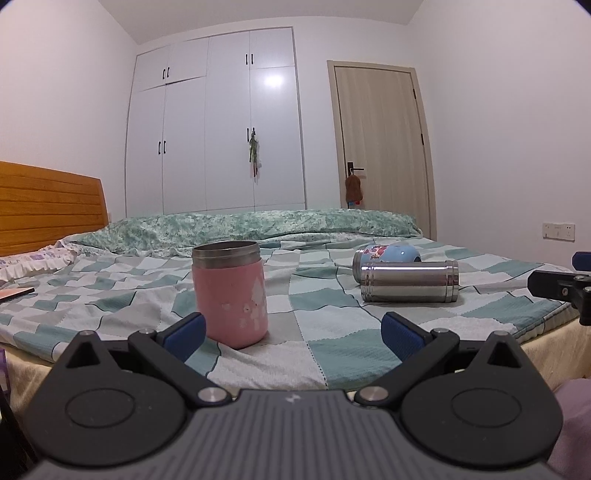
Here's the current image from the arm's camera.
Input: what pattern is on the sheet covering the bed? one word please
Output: checkered
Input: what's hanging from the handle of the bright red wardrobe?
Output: the wardrobe is white; a green and red ornament
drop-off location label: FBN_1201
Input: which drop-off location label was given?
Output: it's FBN_1201
Input: I'd like the distance from the camera to the surface at 531,247. (Unit: metres) A rough figure will do.
Output: Close to 1.2 metres.
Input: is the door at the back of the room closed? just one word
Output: yes
Input: Which one's nearer, the surface at 153,102 or the green patterned quilt at 259,225?
Output: That's the green patterned quilt at 259,225.
